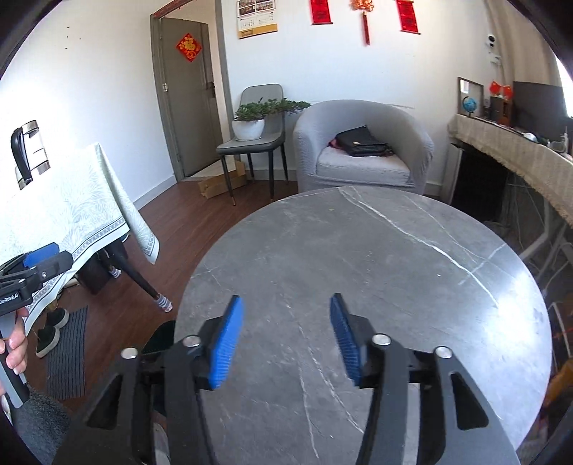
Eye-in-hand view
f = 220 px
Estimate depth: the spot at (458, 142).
106.5 cm

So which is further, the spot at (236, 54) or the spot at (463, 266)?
the spot at (236, 54)

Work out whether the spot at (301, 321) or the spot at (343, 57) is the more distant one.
the spot at (343, 57)

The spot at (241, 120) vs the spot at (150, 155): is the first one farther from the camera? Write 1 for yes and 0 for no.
0

